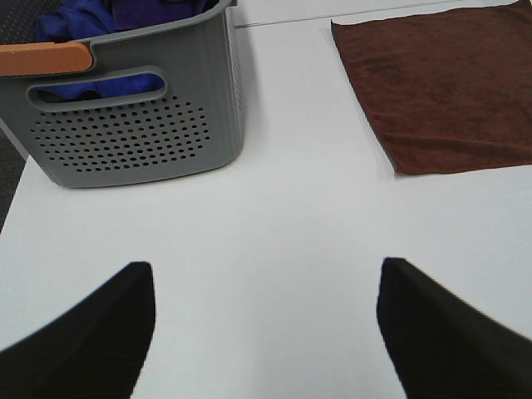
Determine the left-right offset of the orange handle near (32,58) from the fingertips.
I'd say 17.7 centimetres to the left.
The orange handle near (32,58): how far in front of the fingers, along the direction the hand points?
I'd say 23.6 centimetres.
